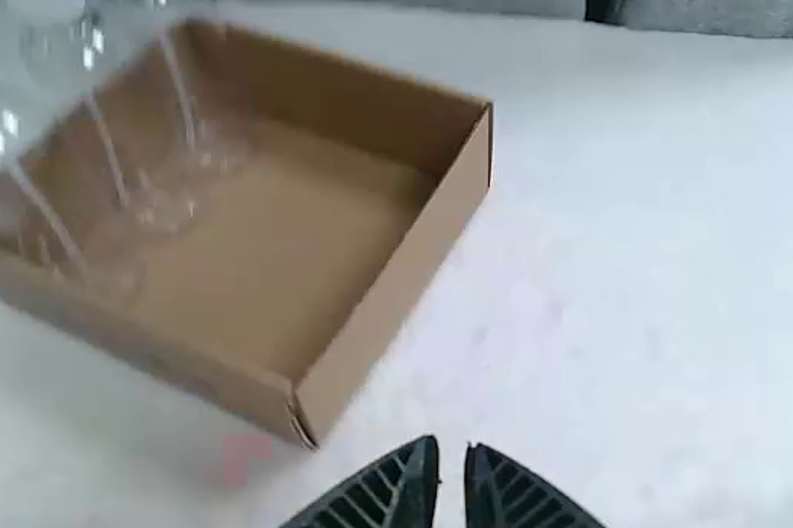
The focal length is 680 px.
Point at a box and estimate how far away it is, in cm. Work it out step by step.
Position in the image: (299, 225)
Endpoints: (142, 369), (301, 46)
Size in pixels = √((301 − 142)² + (369 − 46)²) = 360 px
Actual size ≈ 17.5 cm
Distance from the camera = focal length × actual size ÷ size in pixels = 680 × 17.5 ÷ 360 = 33.1 cm
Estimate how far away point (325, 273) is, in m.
0.347
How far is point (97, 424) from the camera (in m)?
0.290
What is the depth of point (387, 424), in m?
0.295
